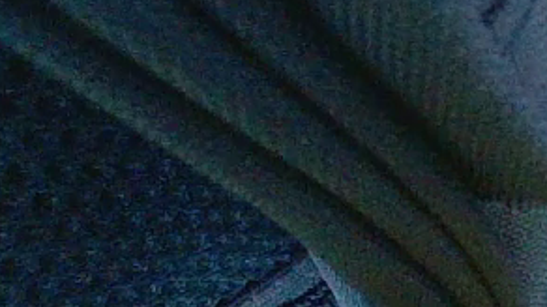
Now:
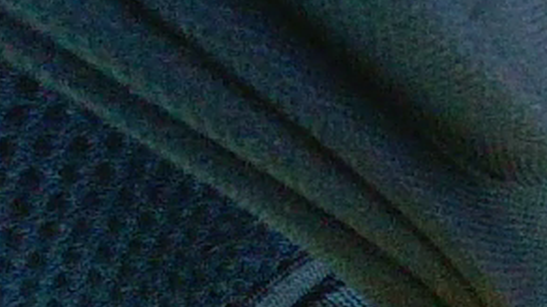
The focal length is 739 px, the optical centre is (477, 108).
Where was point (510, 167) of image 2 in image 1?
moved
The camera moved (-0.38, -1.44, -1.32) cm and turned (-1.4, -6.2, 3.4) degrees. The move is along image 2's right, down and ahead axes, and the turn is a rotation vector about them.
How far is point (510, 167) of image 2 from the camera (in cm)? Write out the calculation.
In image 1: it moved, so can't triangulate
Depth ~ 10.2 cm
